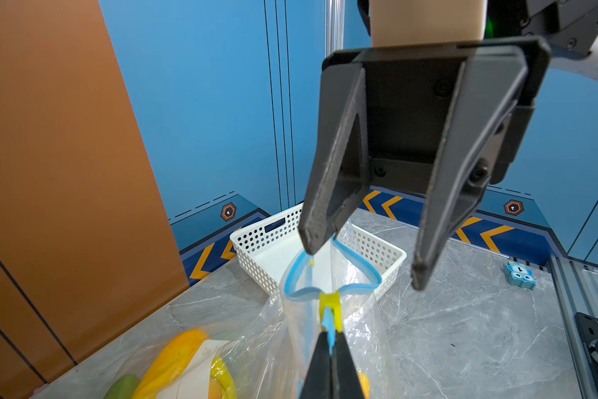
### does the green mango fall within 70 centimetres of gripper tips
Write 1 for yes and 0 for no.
1

